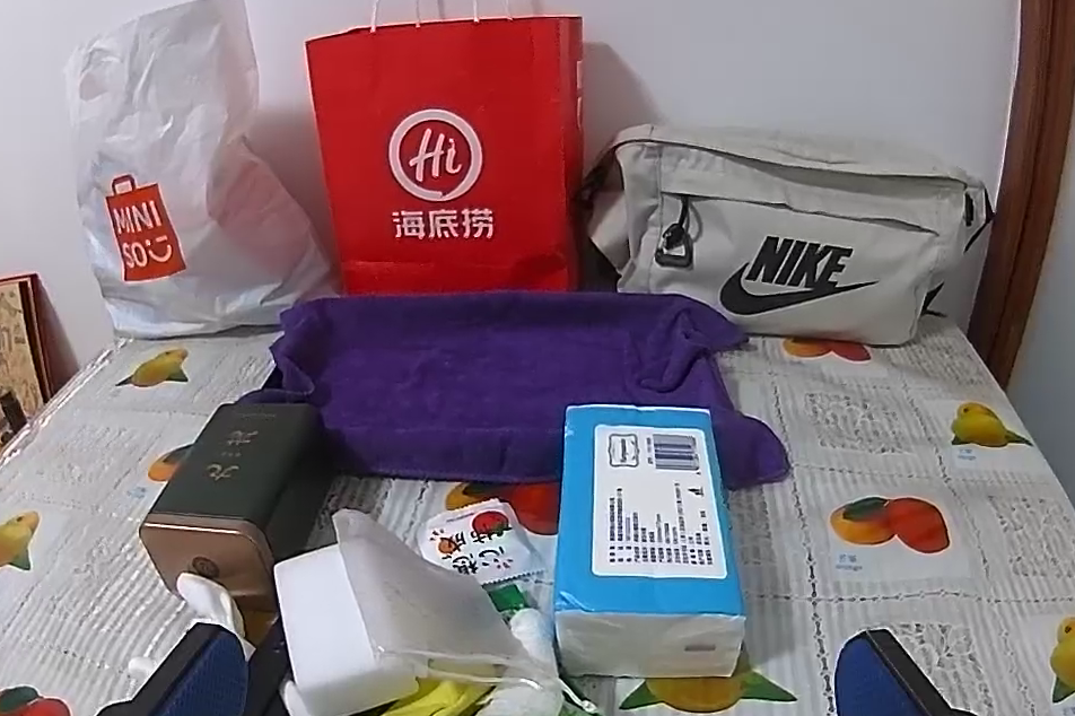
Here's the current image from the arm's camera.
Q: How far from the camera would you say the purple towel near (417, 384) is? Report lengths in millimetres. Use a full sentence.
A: The distance between the lens and the purple towel near (417, 384) is 553 mm.
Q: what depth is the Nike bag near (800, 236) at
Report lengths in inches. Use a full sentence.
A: Along the camera's viewing axis, the Nike bag near (800, 236) is 21.9 in out.
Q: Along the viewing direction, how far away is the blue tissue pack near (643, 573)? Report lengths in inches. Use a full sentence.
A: From where the picture was taken, the blue tissue pack near (643, 573) is about 12.5 in away.
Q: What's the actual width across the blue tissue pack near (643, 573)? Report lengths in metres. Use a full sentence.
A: The estimated width of the blue tissue pack near (643, 573) is 0.085 m.
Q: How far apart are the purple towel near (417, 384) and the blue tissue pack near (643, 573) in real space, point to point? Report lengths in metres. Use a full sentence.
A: From the purple towel near (417, 384) to the blue tissue pack near (643, 573) it is 0.297 m.
